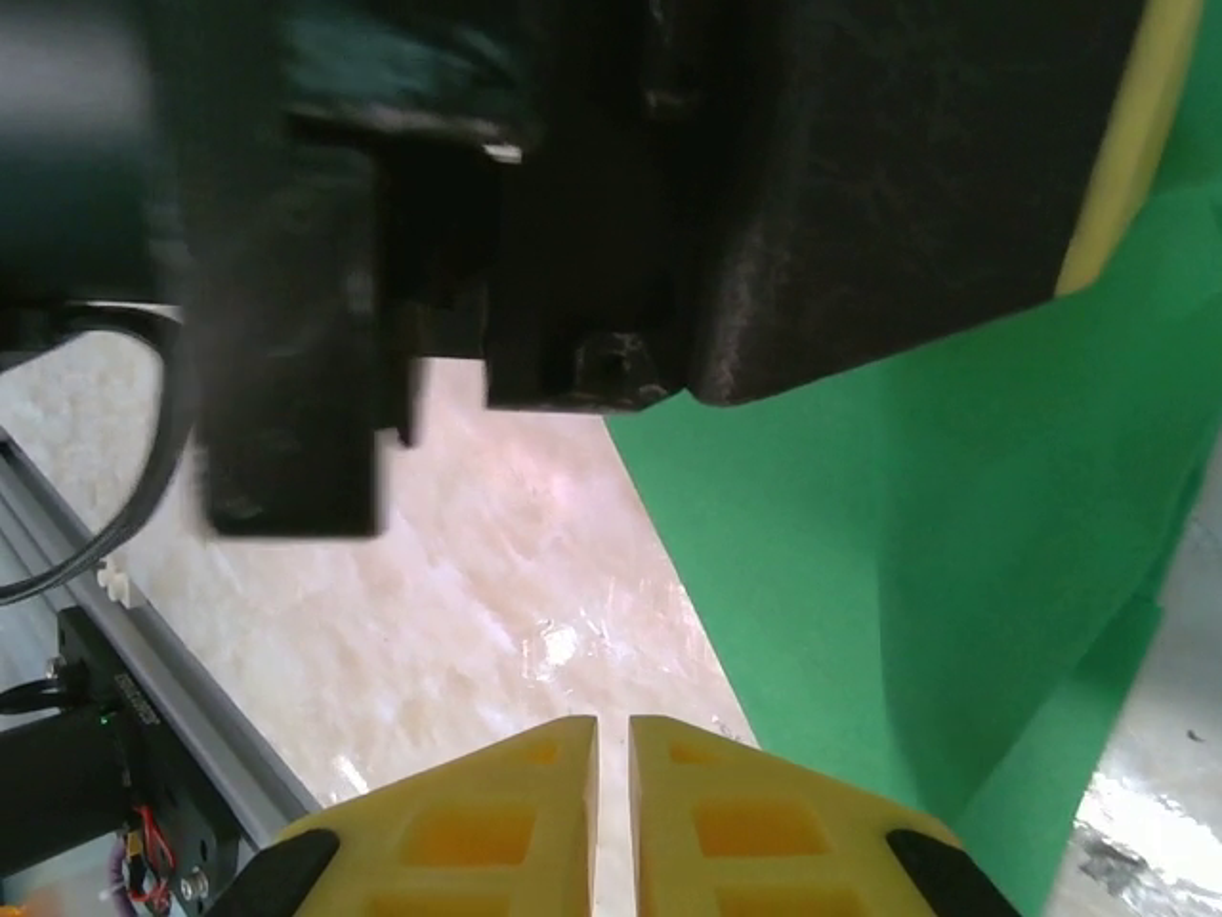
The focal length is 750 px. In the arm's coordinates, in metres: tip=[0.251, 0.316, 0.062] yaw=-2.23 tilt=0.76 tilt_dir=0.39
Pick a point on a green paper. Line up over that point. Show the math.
Green paper: pixel (923, 543)
Spot straight below the gripper: (808, 638)
Offset right in the picture ≈ 0.020 m
Offset up in the picture ≈ 0.020 m
Picture right, in the arm's axes = (cos(yaw), sin(yaw)) = (cos(-2.23), sin(-2.23)) = (-0.612, -0.790)
Picture up, in the arm's axes = (-sin(yaw), cos(yaw)) = (0.790, -0.612)
Move = offset right * picture right + offset up * picture up = 0.020 * (-0.612, -0.790) + 0.020 * (0.790, -0.612) = (0.004, -0.028) m
Goal = tip + move = (0.251, 0.316) + (0.004, -0.028) = (0.255, 0.288) m
Distance to move = sqrt(0.004^2 + (-0.028)^2) = 0.028 m
Lined up already (within 0.02 m)? 0.028 >= 0.02, so no
